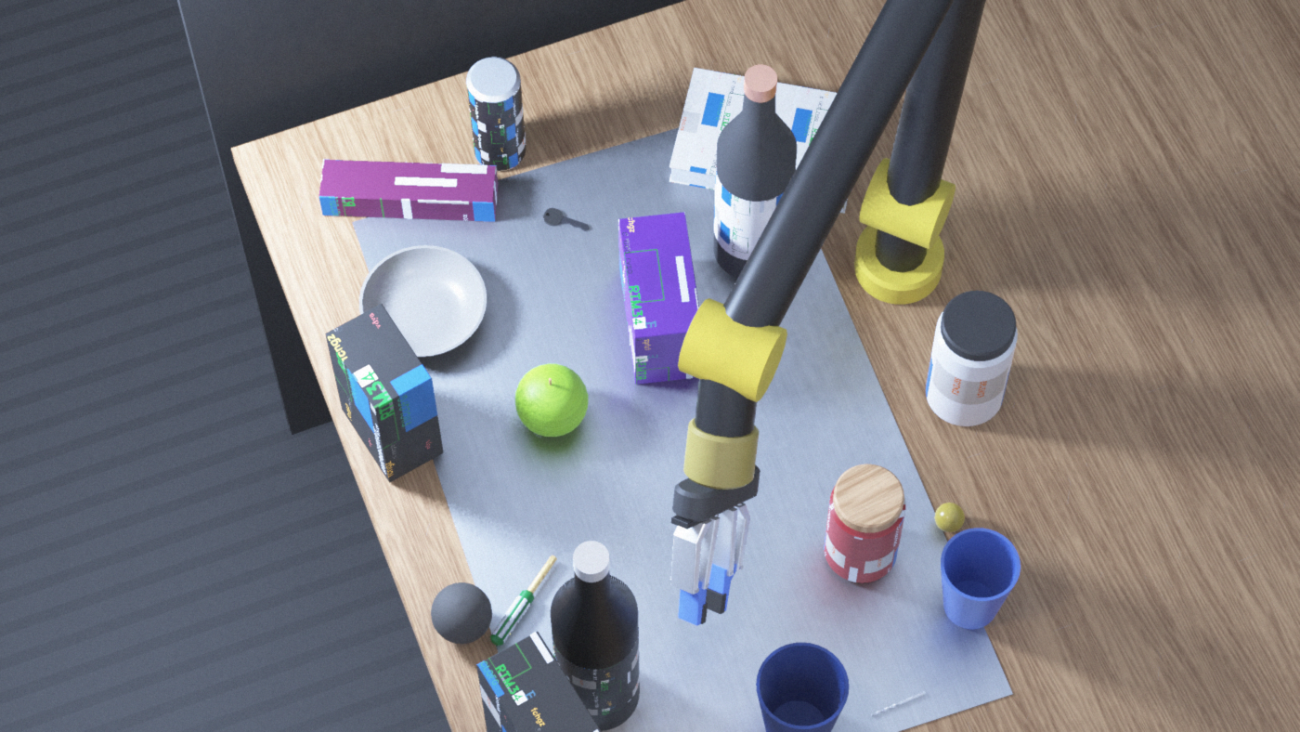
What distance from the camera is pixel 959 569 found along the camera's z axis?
2583 millimetres

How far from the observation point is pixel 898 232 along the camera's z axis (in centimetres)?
264.9

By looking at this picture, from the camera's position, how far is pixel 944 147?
2.579m

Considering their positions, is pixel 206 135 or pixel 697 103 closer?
pixel 697 103

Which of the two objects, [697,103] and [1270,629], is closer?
[1270,629]

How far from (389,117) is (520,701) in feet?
2.583

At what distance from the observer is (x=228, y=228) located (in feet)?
11.903

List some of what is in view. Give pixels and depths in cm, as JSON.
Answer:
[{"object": "box", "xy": [385, 392], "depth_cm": 253.1}, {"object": "jar", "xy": [971, 358], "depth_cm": 256.7}]

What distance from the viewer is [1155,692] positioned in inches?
100.64

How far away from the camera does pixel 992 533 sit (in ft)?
8.306

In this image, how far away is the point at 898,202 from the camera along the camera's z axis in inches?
103.55

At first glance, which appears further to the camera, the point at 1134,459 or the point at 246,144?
the point at 246,144

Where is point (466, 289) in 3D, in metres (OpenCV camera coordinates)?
(-0.181, -0.076, 2.746)

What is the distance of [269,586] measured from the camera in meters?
3.387

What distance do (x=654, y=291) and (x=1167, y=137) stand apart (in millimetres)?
584

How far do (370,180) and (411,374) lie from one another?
12.30 inches

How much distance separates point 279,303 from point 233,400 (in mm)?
337

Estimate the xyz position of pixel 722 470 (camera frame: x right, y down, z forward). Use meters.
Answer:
(0.062, 0.089, 2.368)
